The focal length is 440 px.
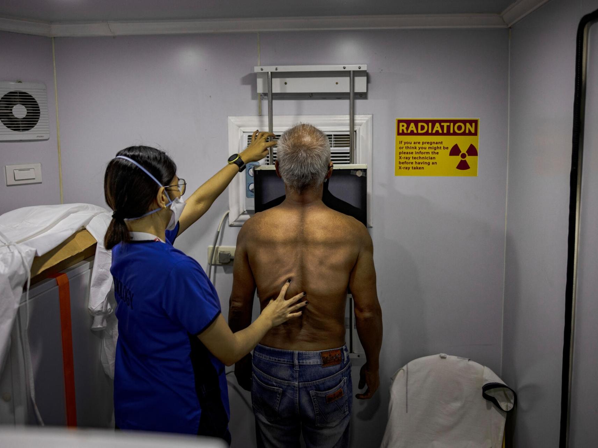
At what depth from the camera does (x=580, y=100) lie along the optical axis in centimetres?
143

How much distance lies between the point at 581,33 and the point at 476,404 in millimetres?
1528

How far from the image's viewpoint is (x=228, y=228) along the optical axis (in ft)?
7.06

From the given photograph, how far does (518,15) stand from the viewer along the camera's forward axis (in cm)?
184

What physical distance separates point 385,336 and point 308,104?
3.86ft

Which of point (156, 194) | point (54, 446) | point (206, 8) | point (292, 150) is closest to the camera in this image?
point (54, 446)

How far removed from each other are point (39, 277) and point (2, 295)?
7.3 inches

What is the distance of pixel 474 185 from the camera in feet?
6.74

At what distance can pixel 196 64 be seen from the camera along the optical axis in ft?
6.77

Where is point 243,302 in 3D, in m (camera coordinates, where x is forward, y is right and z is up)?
(1.70, -0.22, -0.31)

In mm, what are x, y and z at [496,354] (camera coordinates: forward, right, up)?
(2140, 966, -639)

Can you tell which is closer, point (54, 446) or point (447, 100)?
point (54, 446)

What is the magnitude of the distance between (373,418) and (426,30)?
1.87m

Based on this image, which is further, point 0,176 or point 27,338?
point 0,176

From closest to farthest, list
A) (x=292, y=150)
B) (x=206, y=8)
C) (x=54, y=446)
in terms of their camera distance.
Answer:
(x=54, y=446) < (x=292, y=150) < (x=206, y=8)

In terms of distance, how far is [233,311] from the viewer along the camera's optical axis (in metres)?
1.72

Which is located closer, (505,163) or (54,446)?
(54,446)

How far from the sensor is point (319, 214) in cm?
158

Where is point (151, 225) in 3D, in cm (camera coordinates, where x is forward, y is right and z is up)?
(124, -42, 0)

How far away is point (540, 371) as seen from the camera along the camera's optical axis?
1.74 metres

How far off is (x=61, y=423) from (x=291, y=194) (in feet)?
3.78

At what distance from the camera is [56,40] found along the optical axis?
208cm

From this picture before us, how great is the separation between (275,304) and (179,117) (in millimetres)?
1128
